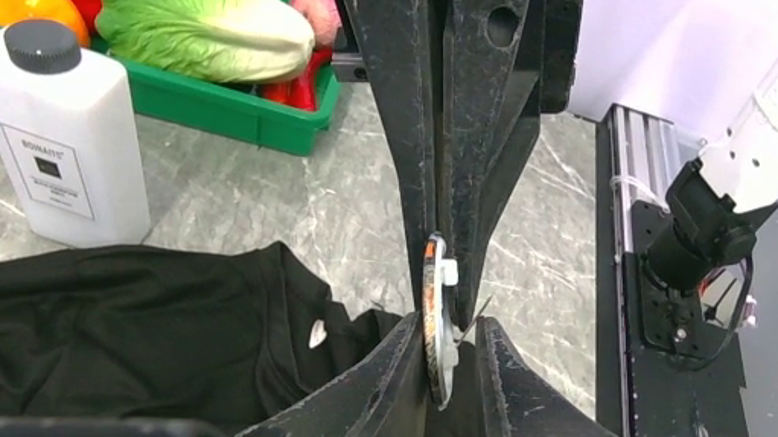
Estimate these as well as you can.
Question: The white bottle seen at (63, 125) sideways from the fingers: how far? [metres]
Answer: My estimate is 0.247 m left.

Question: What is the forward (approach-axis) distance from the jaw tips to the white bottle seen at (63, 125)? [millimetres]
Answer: Something like 205 mm.

